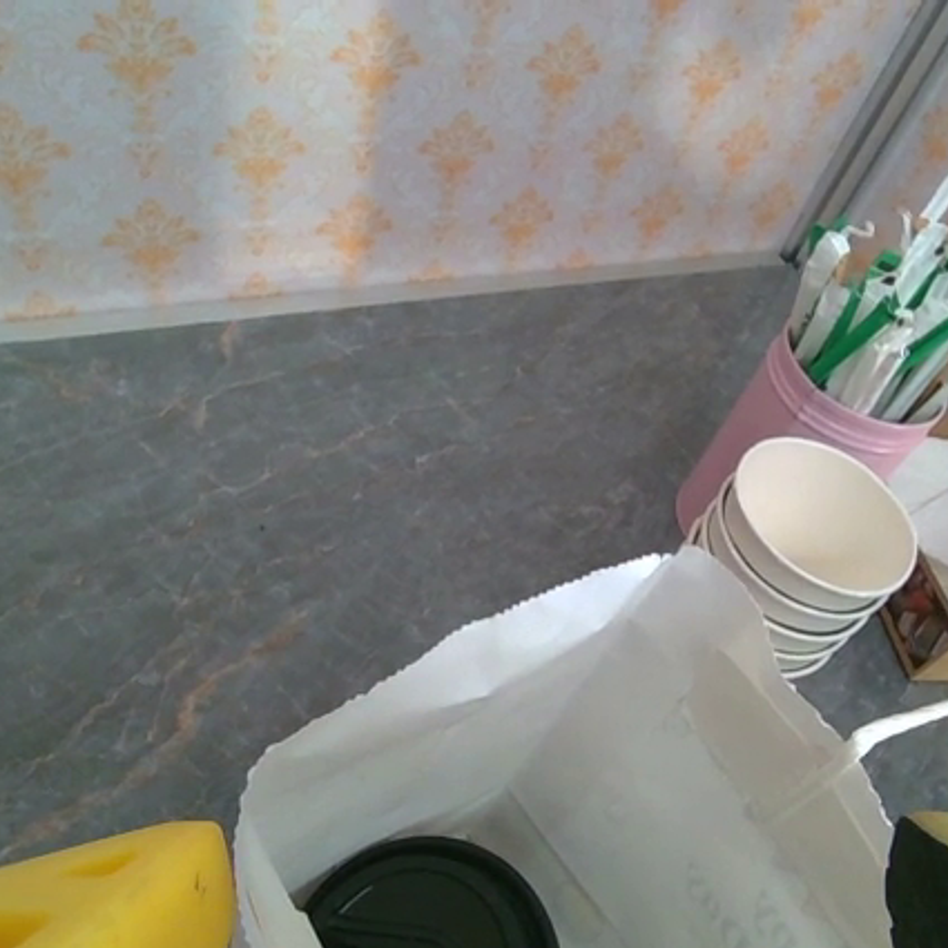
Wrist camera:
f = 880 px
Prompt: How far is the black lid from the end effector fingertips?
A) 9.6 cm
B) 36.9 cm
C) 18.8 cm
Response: C

